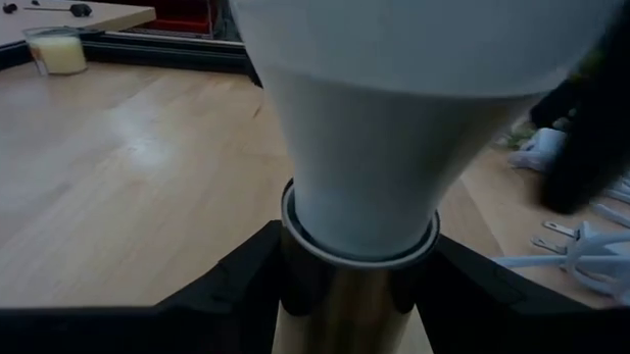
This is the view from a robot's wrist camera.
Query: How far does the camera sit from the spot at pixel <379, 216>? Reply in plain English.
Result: From where the picture was taken, the spot at pixel <379, 216> is about 6.4 cm away.
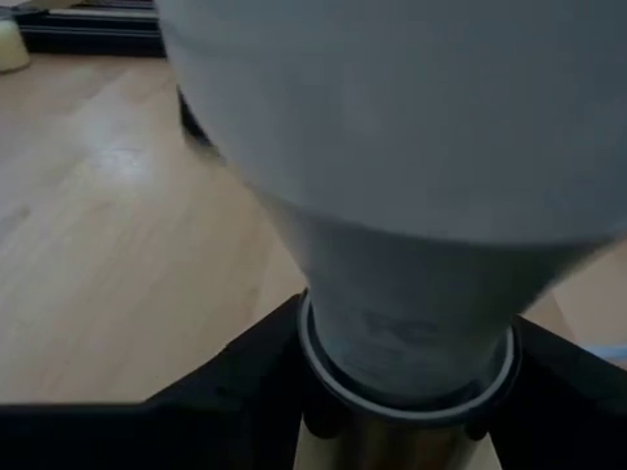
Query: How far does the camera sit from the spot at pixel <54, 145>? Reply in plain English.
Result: From where the picture was taken, the spot at pixel <54, 145> is about 28.7 cm away.
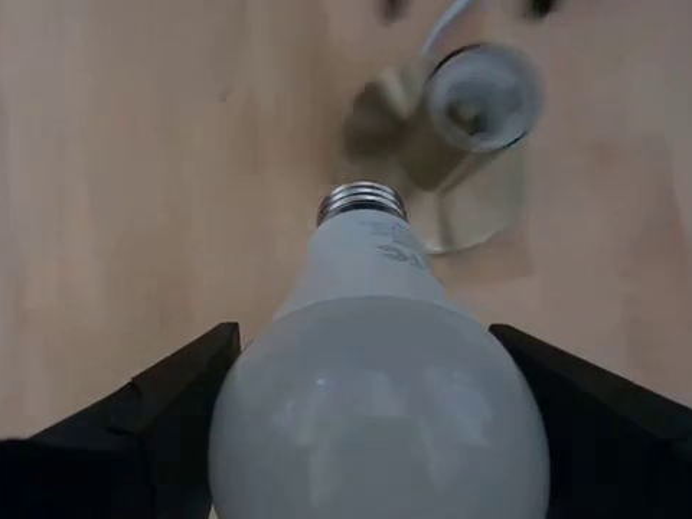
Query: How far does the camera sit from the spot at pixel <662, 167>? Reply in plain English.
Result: From where the picture was taken, the spot at pixel <662, 167> is about 25.6 cm away.
